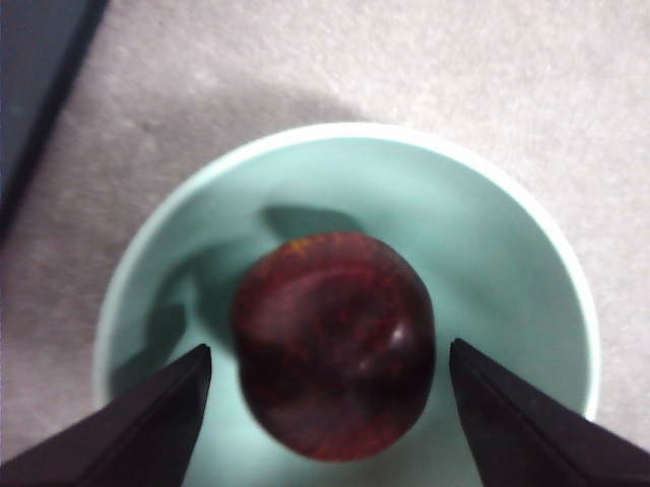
Q: What's the camera depth reading for the plum at pixel (334, 346)? (in inches) Round it. Just the number.
A: 4
